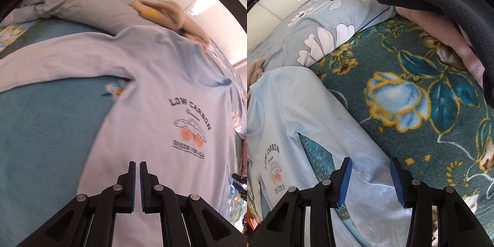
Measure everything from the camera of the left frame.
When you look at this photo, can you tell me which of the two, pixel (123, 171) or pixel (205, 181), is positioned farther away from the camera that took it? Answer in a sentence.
Pixel (205, 181) is deeper.
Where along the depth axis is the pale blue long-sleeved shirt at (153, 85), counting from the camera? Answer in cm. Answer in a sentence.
I'd estimate 20.4 centimetres.
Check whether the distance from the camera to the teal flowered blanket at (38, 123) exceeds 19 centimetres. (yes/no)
no
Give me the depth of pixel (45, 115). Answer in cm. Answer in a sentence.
It's 13.5 centimetres away.
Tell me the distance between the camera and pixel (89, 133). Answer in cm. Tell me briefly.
Roughly 14.8 centimetres from the viewpoint.
